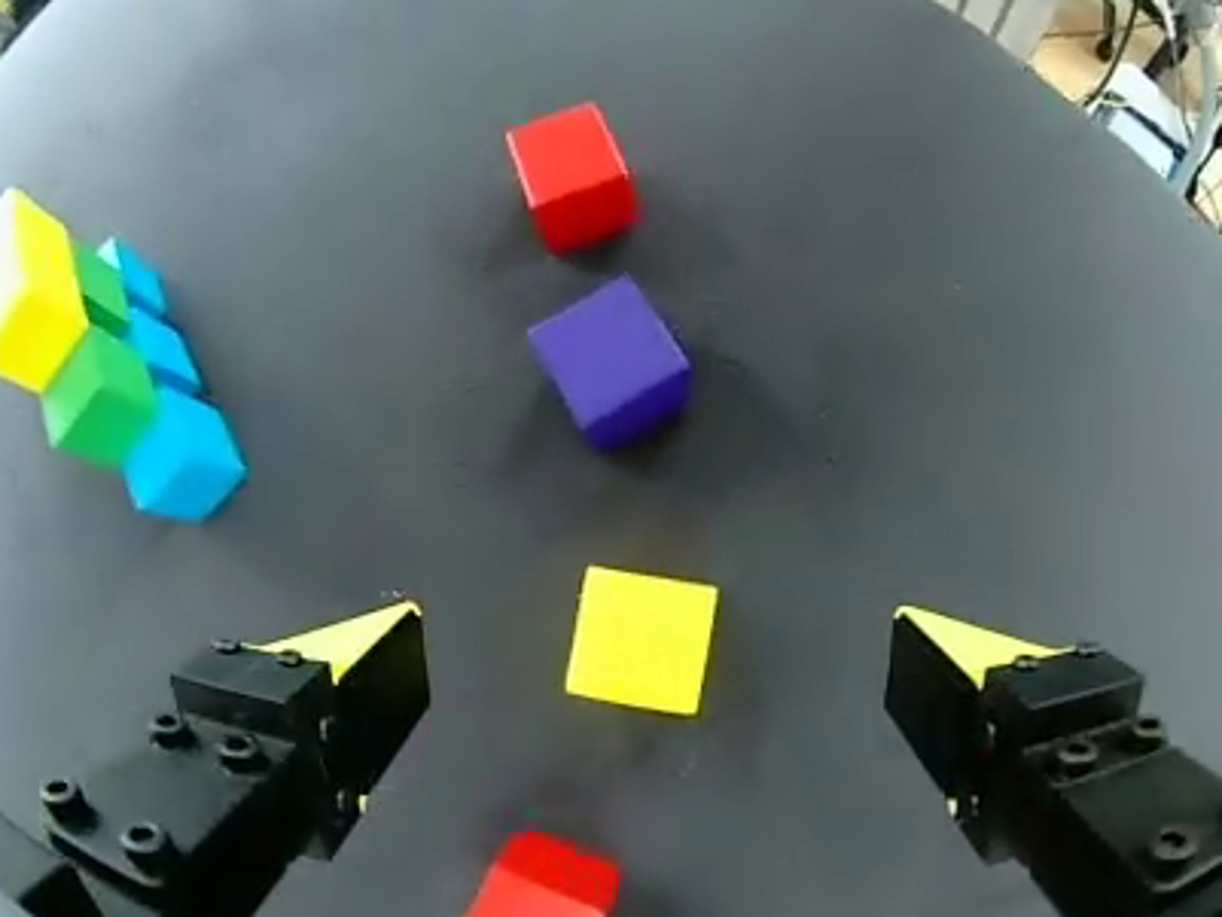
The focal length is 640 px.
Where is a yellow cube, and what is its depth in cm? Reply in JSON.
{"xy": [641, 641], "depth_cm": 13.6}
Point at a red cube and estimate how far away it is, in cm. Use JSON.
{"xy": [574, 172], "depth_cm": 17.6}
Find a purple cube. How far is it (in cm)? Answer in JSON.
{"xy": [607, 351], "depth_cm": 15.8}
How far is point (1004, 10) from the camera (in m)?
0.444
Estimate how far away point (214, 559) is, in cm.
17.4
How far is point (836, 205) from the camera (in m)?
0.202
